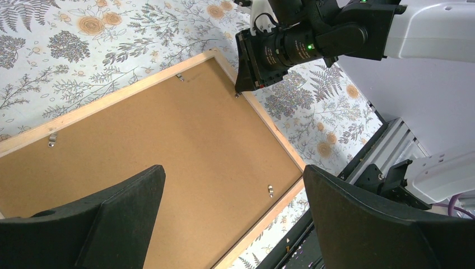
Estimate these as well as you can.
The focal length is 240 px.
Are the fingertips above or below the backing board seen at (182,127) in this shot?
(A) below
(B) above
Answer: A
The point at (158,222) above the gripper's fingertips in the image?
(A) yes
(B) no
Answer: B
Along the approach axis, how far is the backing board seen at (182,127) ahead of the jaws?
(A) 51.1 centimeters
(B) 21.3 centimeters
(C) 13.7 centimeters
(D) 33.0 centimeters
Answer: B
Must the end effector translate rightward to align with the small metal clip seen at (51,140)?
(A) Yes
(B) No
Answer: B
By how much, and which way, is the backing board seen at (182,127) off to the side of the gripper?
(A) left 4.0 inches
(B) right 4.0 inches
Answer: A
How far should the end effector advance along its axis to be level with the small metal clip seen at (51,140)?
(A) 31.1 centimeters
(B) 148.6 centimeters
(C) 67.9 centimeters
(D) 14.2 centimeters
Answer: D
